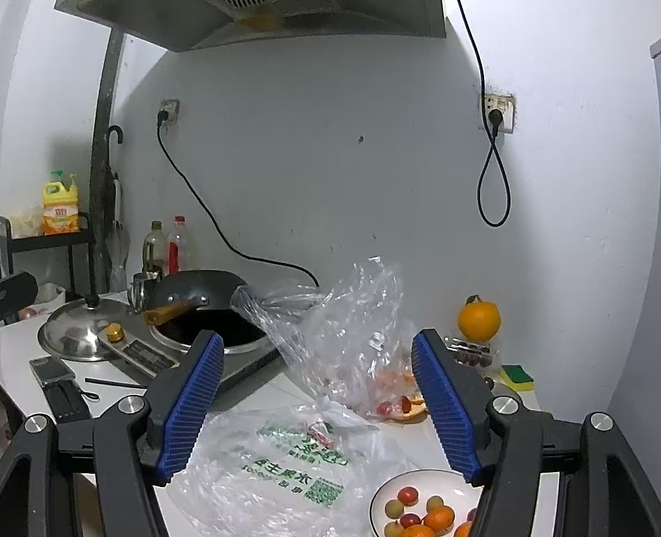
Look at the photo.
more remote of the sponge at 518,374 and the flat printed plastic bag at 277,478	The sponge
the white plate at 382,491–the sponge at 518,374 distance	53 centimeters
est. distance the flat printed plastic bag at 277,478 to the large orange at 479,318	50 centimeters
